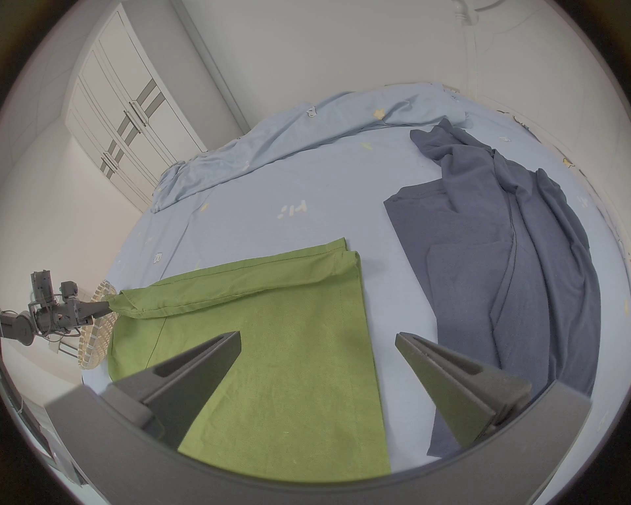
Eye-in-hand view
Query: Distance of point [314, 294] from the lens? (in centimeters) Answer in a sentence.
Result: The depth is 17.2 cm.
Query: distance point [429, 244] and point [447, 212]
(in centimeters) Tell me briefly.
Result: Approximately 5.3 cm.
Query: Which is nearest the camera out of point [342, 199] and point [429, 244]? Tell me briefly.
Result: Point [429, 244], it seems.
